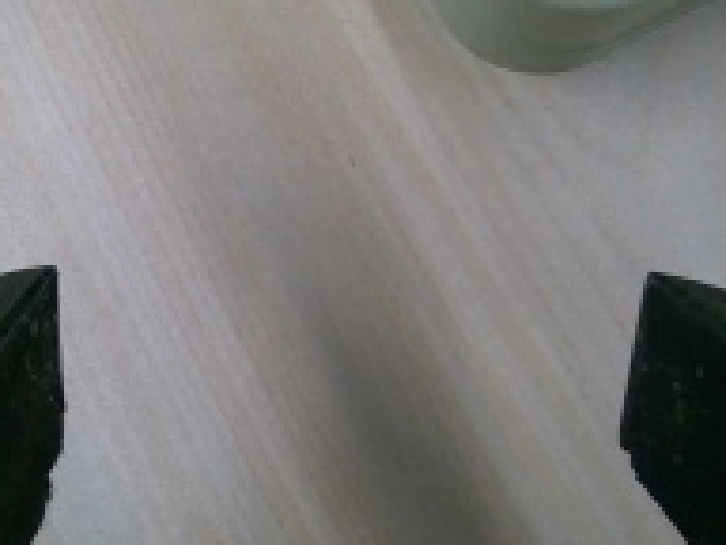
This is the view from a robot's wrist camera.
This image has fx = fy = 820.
Please tell me the depth of the surface at (39,191) as seen from the camera.
15.2 cm.
How far apart, point to point, are the surface at (311,444) and the surface at (130,206)?
5.7 cm.
How far does the surface at (73,232) lie from the point of view of this shot?
15.3 cm.
is the camera less than 30 cm away from the surface at (202,539)
Return a boolean.
True
I'm checking: the surface at (311,444) further than 9 cm from the camera? Return a boolean.
True
How far away does the surface at (553,289) sit from the point where this was shot?
15.7 cm.
the depth at the surface at (13,134)?
15.2 cm.
